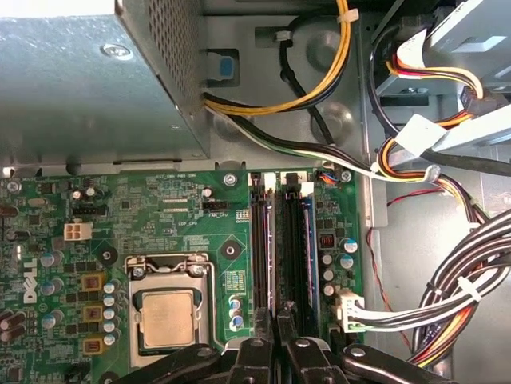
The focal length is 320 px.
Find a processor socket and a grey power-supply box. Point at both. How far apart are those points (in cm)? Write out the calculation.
Processor socket: at (166, 316), depth ≈ 18.6 cm
Grey power-supply box: at (81, 80), depth ≈ 8.4 cm
Gap in the image plane ≈ 10.2 cm
Depth gap = 18.6 - 8.4 = 10.2 cm
Total distance = √(gap in the image plane² + depth gap²) = √(10.2² + 10.2²) = 14.4 cm
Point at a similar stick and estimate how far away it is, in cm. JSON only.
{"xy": [307, 241], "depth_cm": 17.9}
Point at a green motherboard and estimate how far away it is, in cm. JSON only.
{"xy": [184, 225], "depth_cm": 19.6}
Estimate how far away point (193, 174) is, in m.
0.198
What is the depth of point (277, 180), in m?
0.189
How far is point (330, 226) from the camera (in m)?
0.196
